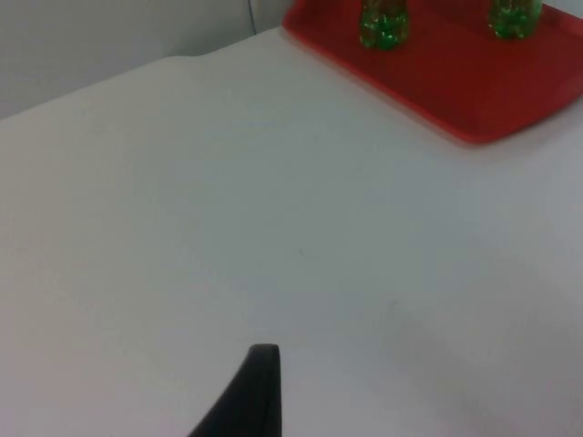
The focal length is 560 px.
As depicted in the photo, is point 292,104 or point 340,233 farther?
point 292,104

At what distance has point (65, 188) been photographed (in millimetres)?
592

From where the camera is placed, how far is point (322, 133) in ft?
1.994

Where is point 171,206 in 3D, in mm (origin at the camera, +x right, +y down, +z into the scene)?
(-123, -22, 559)

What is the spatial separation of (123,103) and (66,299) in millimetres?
284

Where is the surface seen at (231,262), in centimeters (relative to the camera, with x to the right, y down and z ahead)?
(-5.7, 3.1, 50.4)

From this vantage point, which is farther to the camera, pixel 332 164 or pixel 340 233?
pixel 332 164

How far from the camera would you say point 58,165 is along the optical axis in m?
0.618

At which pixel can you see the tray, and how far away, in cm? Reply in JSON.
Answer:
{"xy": [455, 92], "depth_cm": 62.5}

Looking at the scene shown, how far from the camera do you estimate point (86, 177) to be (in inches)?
23.63

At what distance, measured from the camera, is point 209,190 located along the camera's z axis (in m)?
0.568

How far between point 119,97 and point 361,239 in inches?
14.67

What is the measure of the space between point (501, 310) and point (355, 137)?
0.801ft

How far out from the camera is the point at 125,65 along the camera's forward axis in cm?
72.3

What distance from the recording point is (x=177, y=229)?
537 mm

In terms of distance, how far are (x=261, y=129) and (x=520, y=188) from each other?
27.5 centimetres

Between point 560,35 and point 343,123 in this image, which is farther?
point 560,35

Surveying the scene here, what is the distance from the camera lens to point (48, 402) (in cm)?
43.2
